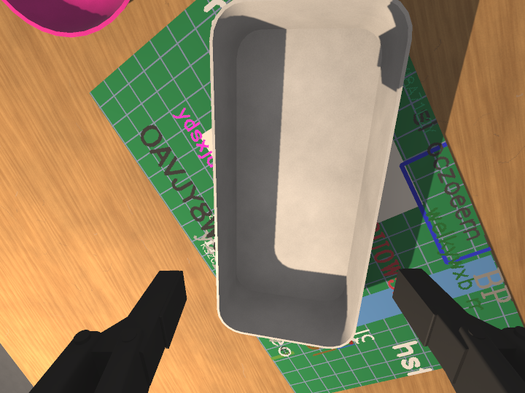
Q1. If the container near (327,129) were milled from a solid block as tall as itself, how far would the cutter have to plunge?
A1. ~5.3 cm

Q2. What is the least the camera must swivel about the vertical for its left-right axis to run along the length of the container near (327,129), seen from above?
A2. ~88°

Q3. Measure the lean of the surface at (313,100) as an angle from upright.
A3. ~90°

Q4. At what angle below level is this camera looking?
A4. ~69°

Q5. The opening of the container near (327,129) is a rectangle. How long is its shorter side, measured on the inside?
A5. ~10.7 cm

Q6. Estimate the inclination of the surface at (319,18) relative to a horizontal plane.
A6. ~90°

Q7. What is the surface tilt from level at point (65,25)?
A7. ~49°

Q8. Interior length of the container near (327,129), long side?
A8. ~23.5 cm

